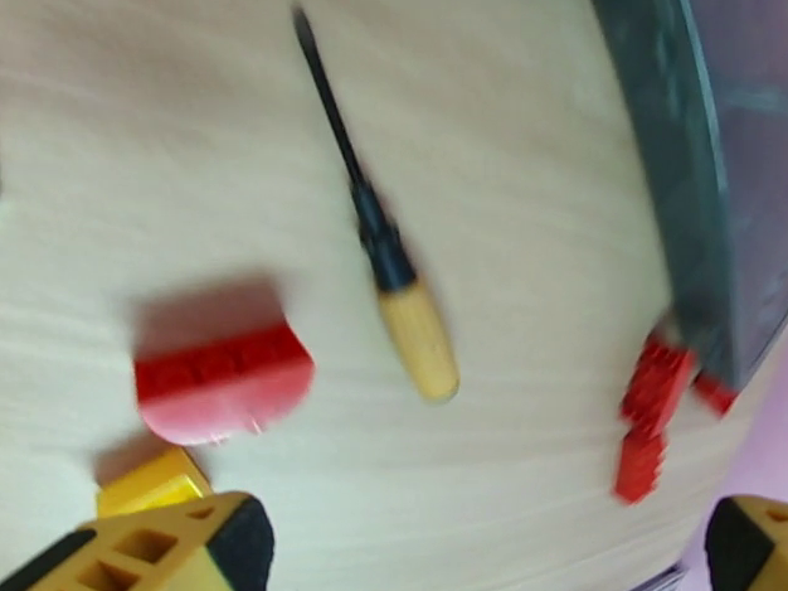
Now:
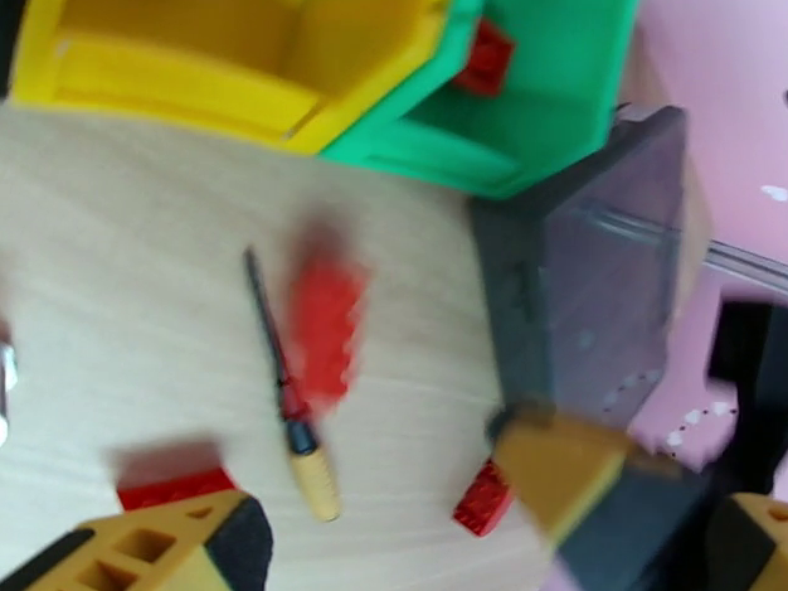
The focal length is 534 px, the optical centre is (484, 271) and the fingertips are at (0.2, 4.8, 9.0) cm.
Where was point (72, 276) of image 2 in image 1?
[70, 65]
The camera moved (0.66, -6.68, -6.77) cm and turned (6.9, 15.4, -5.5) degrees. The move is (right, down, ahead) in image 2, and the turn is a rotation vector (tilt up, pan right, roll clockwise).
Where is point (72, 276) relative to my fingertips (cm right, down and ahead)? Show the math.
Match in image 1: (70, 65)
Lens distortion: too large to triangulate
Depth by eye ≈ 15.0 cm
Right of the camera ≈ -15.4 cm
Down from the camera ≈ 0.2 cm
From the fingertips = (right, down, depth) − fingertips = (-15.4, 0.2, 15.0) − (0.2, 4.8, 9.0) = (-15.6, -4.6, 6.0) cm
Between the fingers? no
